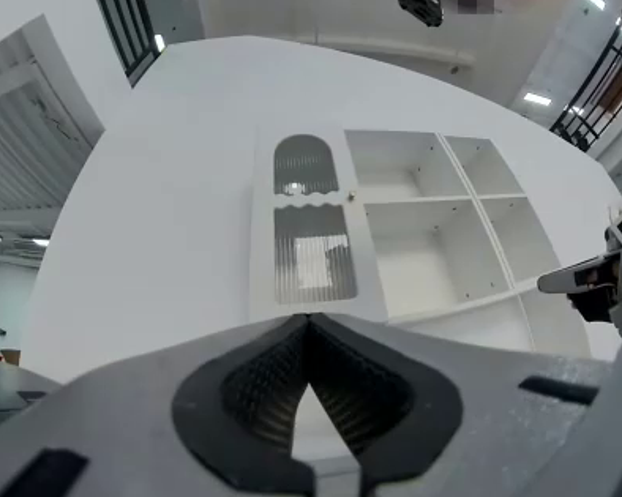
[request] Next: the spot at (x=499, y=177) or the door at (x=303, y=224), which is closer to the camera? Answer in a sentence.
[reply] Between the door at (x=303, y=224) and the spot at (x=499, y=177), the nearer to the camera turns out to be the door at (x=303, y=224).
[request] Is it the case that the spot at (x=146, y=155) lies farther from the camera than the spot at (x=450, y=256)?
[reply] yep
[request] So how far away from us is the spot at (x=202, y=73) in this picture in millimeters? Answer in a sentence.
[reply] From where the picture was taken, the spot at (x=202, y=73) is about 1346 millimeters away.
[request] Work out how far the door at (x=303, y=224) is from the spot at (x=146, y=155). Answer in millimeters. Answer in a sentence.
[reply] The straight-line distance between the door at (x=303, y=224) and the spot at (x=146, y=155) is 989 millimeters.
[request] Say the depth of the spot at (x=114, y=243). Answer in millimeters. Answer in a sentence.
[reply] From where the picture was taken, the spot at (x=114, y=243) is about 801 millimeters away.
[request] I'd like the distance from the camera to the spot at (x=455, y=284). Answer in millimeters. Answer in a sentence.
[reply] The z-distance from the camera to the spot at (x=455, y=284) is 811 millimeters.
[request] So how far away from us is the spot at (x=112, y=270) in this picture in millimeters? Answer in a sentence.
[reply] From the lens, the spot at (x=112, y=270) is about 761 millimeters away.
[request] What's the distance between the spot at (x=455, y=284) and the spot at (x=499, y=177) in millimeters? Answer in a sentence.
[reply] Measured in 3D, the distance from the spot at (x=455, y=284) to the spot at (x=499, y=177) is 492 millimeters.
